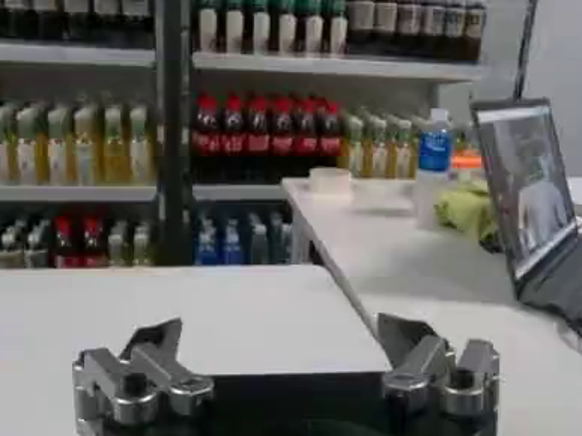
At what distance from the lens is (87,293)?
1.885 feet

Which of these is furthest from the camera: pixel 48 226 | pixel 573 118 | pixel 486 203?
pixel 573 118

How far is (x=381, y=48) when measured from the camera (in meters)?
1.476

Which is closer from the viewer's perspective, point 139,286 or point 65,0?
point 139,286

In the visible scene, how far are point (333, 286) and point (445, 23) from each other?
44.69 inches

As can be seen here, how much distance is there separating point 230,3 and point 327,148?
47.6 centimetres

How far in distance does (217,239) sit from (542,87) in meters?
1.625

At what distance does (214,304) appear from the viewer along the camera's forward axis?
572 millimetres

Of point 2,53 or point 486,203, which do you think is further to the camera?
point 2,53

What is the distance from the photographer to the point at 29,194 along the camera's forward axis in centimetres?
128.4

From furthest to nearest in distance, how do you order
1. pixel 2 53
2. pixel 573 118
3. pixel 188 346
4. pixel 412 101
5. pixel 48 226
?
pixel 573 118 > pixel 412 101 > pixel 48 226 > pixel 2 53 > pixel 188 346

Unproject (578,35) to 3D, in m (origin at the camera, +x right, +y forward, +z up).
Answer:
(1.235, 2.187, 0.784)

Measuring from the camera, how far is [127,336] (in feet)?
1.614

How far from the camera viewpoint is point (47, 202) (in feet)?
4.955

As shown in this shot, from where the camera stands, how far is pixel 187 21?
3.982 ft

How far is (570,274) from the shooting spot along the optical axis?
70.1cm

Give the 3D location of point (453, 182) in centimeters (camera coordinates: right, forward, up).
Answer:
(31.3, 97.6, 6.8)

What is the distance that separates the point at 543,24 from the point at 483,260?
178.4 cm

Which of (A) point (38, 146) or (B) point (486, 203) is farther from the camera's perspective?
(A) point (38, 146)

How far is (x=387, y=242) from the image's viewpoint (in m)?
0.834

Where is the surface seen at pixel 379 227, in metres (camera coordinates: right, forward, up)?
(0.160, 0.909, -0.018)

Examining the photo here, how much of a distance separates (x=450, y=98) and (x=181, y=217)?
3.625 ft

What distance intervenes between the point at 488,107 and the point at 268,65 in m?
0.844
